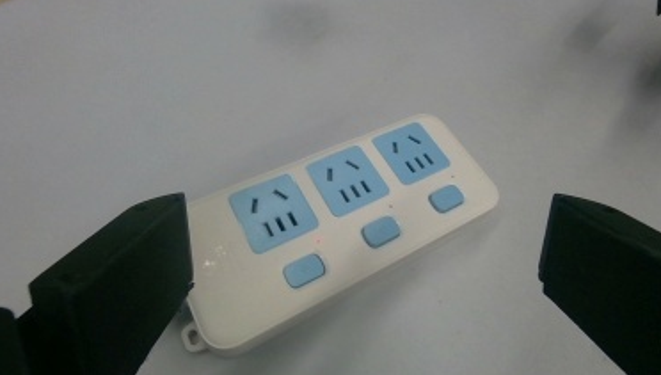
(1) Depth-wise, how much farther is the spot at pixel [201, 102] than the spot at pixel [427, 359]? Answer in a sentence.
Solution: Relative to the camera, the spot at pixel [201, 102] is deeper than the spot at pixel [427, 359] by 2.4 inches.
(2) I want to know how far the power strip at pixel [345, 228] is from the camera. Answer in a sentence.
Solution: The power strip at pixel [345, 228] has a depth from the camera of 7.4 inches.
(3) Tell me the distance between the camera and the spot at pixel [557, 347]. Answer in a sentence.
Solution: The spot at pixel [557, 347] sits 7.9 inches from the camera.
(4) What's the range from the camera to the spot at pixel [461, 102]? Answer in a sentence.
Solution: From the viewpoint of this photo, the spot at pixel [461, 102] is 11.1 inches away.
(5) what is distance of the spot at pixel [466, 95] to the camera
Answer in a sentence.
Solution: In this image, the depth of the spot at pixel [466, 95] is roughly 11.3 inches.
(6) 6 inches: is the spot at pixel [567, 52] farther than that from the camera?
Solution: Yes
(7) The spot at pixel [567, 105]: less than 5 inches from camera?
Solution: No
